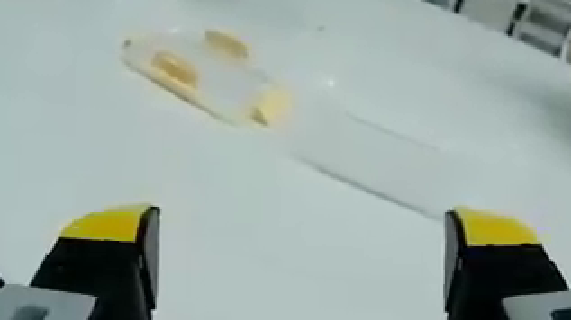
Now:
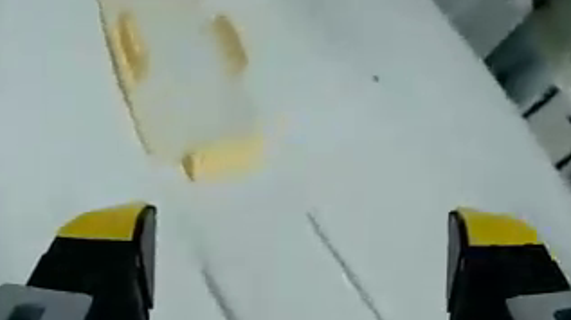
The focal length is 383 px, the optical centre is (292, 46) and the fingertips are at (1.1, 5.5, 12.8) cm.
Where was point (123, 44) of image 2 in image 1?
[169, 72]
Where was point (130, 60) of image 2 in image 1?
[181, 78]
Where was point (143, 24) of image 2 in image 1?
[176, 52]
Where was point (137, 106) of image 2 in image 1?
[203, 101]
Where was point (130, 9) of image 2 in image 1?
[159, 50]
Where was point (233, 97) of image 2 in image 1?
[251, 73]
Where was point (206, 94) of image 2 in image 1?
[235, 78]
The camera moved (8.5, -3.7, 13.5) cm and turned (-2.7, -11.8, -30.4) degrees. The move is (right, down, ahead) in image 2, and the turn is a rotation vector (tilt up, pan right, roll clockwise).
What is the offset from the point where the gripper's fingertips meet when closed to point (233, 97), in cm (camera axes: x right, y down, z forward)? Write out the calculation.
Match in image 1: (251, 73)
Lens distortion: small
Without the rotation = (251, 73) rotated by (2.7, 11.8, 30.4) degrees = (323, 52)
Shift in x = 323 − 233 = 90 px
Pixels from centre = 323 − 292 = 31 px
Depth = (focal length × move right − pixels from centre × move ahead) ÷ shift = (383 × 8.5 − 31 × 13.5) ÷ 90 = (3255.5 − 418.5) ÷ 90 = 2837 ÷ 90 = 31.5 cm
Right of the camera ≈ -5.0 cm
Down from the camera ≈ 4.3 cm
Offset = (right, down, depth) − fingertips = (-5.0, 4.3, 31.5) − (1.1, 5.5, 12.8) = (-6.1, -1.2, 18.7) cm
Would the fingertips close on that exact spot? no
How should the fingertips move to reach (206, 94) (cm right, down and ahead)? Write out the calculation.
Match in image 1: (235, 78)
Lens distortion: small
Without the rotation = (235, 78) rotated by (2.7, 11.8, 30.4) degrees = (307, 48)
Shift in x = 307 − 206 = 101 px
Pixels from centre = 307 − 292 = 15 px
Depth = (focal length × move right − pixels from centre × move ahead) ÷ shift = (383 × 8.5 − 15 × 13.5) ÷ 101 = (3255.5 − 202.5) ÷ 101 = 3053 ÷ 101 = 30.2 cm
Right of the camera ≈ -7.0 cm
Down from the camera ≈ 3.9 cm
Offset = (right, down, depth) − fingertips = (-7.0, 3.9, 30.2) − (1.1, 5.5, 12.8) = (-8.1, -1.6, 17.4) cm
Would the fingertips close on that exact spot? no
